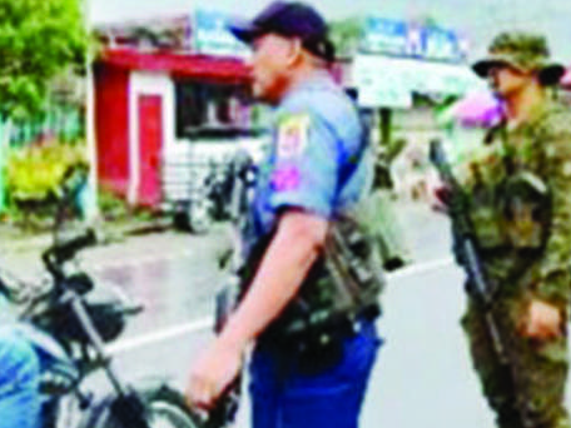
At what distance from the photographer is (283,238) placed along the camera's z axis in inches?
130

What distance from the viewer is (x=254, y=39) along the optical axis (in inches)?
138

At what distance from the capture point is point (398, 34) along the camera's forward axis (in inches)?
1568

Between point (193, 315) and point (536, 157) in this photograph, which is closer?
point (536, 157)

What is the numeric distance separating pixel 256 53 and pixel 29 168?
1972cm

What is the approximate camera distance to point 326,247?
343 cm

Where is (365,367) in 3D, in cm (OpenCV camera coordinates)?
(20, 39, 354)

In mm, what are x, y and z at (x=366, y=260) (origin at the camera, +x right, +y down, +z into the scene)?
(203, 118, 3521)

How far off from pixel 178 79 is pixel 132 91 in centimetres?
163

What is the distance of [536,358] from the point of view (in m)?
4.72

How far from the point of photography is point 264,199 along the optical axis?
11.3 feet

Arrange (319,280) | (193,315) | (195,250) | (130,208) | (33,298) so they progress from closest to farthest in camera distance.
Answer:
(319,280) < (33,298) < (193,315) < (195,250) < (130,208)

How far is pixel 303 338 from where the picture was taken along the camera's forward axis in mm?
3407

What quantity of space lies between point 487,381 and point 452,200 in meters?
0.67

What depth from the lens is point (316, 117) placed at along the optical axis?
3353mm

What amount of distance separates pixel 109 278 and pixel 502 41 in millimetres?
10656

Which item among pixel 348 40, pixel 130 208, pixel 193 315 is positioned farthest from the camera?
pixel 348 40

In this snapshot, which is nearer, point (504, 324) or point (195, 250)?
point (504, 324)

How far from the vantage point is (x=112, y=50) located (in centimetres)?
2586

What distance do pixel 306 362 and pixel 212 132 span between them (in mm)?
23585

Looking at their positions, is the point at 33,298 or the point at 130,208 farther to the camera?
the point at 130,208

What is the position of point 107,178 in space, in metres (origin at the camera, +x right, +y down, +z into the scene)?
(-3.38, -0.68, 26.93)

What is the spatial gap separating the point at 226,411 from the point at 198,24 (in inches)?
1013
